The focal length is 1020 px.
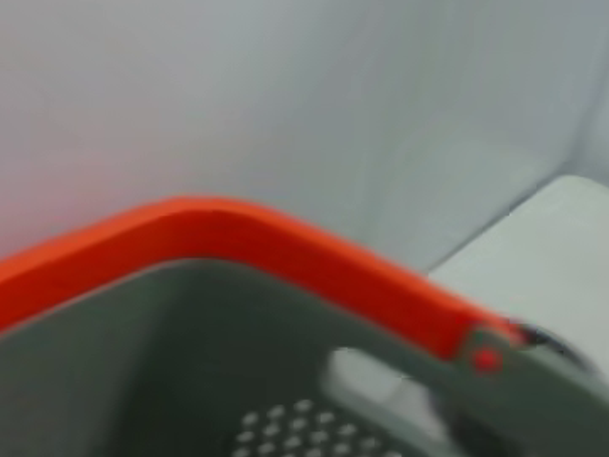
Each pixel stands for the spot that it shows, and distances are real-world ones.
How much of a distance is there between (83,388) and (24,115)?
0.371ft

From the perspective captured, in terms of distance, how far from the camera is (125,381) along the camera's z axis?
1.348ft

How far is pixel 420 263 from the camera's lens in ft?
2.311

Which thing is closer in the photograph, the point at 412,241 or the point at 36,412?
the point at 36,412

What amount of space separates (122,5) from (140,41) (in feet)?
0.060

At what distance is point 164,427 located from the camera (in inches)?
17.20

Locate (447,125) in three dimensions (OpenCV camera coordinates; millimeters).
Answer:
(87, -63, 625)

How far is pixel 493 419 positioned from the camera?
366mm

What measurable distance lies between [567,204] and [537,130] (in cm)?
10.3

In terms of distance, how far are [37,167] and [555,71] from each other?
488mm

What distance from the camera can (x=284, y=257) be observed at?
1.275ft

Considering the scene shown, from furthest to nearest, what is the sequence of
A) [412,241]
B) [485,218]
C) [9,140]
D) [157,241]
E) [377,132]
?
[485,218]
[412,241]
[377,132]
[157,241]
[9,140]

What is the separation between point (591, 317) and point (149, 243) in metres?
0.435

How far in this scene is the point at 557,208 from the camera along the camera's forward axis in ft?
2.766

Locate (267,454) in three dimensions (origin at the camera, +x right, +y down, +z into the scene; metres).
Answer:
(-0.015, 0.094, 0.431)

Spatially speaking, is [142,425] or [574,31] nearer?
[142,425]

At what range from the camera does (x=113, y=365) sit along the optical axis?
0.399 metres

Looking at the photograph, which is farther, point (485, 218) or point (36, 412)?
point (485, 218)

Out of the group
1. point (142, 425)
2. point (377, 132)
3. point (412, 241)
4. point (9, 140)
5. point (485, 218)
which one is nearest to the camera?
point (9, 140)

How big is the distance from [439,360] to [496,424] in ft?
0.097

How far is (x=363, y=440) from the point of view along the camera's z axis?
1.327 ft

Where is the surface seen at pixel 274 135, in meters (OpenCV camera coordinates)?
(-0.014, -0.042, 0.464)

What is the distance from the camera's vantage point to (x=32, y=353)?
35.4 centimetres
